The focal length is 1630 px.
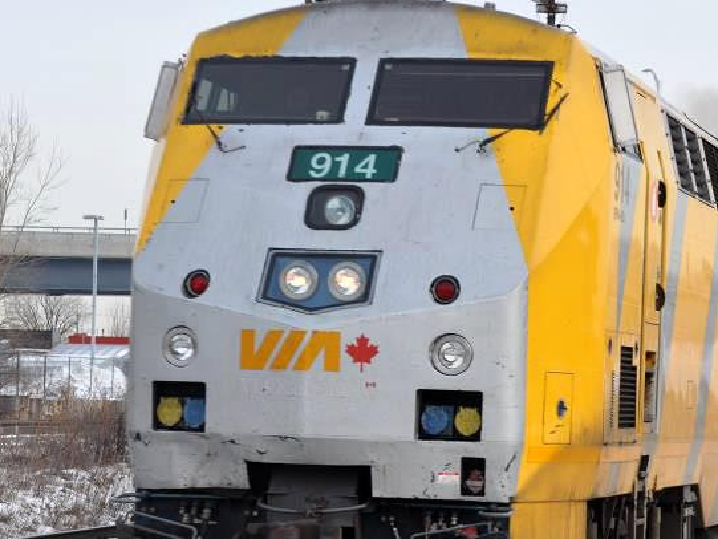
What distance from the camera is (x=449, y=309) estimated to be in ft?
27.0

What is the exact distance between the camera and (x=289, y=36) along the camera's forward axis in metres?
9.65

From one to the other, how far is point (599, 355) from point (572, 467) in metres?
0.65

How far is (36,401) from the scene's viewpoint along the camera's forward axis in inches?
1412

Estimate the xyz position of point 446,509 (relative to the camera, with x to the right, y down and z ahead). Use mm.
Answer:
(443, 1213, 8254)

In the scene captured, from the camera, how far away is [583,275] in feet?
28.7

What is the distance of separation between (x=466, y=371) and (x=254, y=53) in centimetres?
258

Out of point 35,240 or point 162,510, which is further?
point 35,240

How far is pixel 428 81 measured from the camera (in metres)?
9.23

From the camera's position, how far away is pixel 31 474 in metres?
24.5

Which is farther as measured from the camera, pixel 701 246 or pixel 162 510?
pixel 701 246

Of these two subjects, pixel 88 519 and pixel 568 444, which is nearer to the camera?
pixel 568 444

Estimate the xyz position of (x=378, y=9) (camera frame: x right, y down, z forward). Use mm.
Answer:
(118, -1526, 9649)

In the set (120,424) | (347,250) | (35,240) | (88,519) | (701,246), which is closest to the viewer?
(347,250)

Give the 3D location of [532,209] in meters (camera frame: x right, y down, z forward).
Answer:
(0.90, -0.31, 8.47)

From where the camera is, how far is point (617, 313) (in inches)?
368

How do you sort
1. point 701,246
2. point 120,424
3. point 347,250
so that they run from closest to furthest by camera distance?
point 347,250 < point 701,246 < point 120,424

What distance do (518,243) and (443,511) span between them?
142 centimetres

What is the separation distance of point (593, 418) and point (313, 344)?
1674mm

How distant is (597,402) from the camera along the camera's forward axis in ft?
29.2

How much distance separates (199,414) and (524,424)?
1.70 metres

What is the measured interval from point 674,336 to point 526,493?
2.95 meters

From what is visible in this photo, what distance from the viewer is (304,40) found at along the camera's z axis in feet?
31.4
